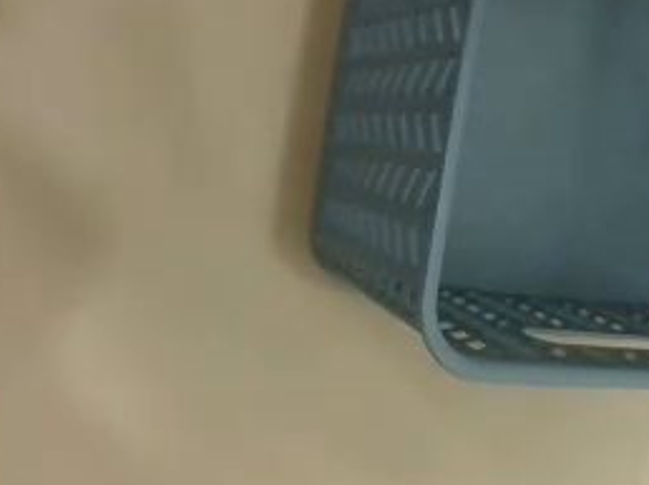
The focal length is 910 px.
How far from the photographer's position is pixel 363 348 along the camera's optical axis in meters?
0.381

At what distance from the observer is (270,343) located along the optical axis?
1.271 feet

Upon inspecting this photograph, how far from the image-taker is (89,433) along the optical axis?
0.406 metres

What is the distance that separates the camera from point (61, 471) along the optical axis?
16.19 inches

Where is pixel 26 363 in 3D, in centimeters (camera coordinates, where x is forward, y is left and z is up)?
(40.7, 14.0, -5.5)

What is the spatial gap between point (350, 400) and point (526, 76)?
0.520 feet

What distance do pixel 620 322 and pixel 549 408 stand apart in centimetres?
4.8

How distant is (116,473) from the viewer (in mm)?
407

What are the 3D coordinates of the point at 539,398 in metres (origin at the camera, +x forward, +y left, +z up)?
(0.372, -0.089, -0.066)

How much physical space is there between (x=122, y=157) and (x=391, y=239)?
14.7cm

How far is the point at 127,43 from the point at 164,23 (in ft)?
0.062

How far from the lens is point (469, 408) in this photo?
0.378m

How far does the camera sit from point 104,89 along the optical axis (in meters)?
0.385

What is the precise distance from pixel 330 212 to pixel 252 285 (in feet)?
0.175

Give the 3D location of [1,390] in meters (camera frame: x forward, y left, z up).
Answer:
(0.411, 0.155, -0.069)

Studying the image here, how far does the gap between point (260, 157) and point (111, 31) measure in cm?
8.6

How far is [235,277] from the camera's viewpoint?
1.266 feet

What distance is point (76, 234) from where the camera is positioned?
0.395 m
